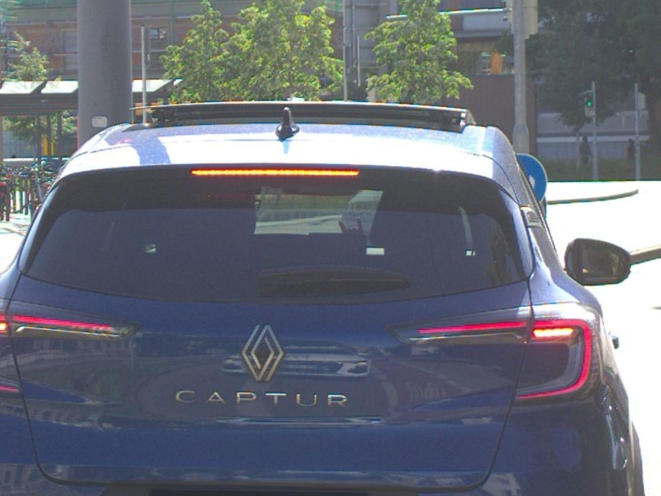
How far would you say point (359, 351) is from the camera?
5530 millimetres

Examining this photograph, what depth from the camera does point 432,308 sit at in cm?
555

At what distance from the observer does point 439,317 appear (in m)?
5.61

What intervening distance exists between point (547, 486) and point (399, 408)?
1.21 ft

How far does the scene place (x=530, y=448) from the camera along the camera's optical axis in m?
5.58

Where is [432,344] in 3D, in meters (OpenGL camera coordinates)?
(0.23, -0.21, -5.54)

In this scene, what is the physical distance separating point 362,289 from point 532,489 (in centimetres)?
59

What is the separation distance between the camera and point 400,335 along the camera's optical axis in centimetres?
559

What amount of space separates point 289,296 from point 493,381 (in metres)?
0.50

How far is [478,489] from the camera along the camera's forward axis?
5528mm

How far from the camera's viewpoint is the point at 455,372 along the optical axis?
5.53 meters

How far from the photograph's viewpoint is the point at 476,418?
5.59 m

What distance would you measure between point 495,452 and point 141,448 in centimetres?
80

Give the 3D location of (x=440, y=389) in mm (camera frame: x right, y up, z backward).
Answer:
(250, -319, -5586)

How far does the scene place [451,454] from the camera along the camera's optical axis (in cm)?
557

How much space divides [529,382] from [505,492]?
0.27m

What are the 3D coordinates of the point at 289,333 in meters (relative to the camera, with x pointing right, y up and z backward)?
(-0.09, -0.19, -5.54)

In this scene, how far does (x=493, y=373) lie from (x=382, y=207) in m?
0.45
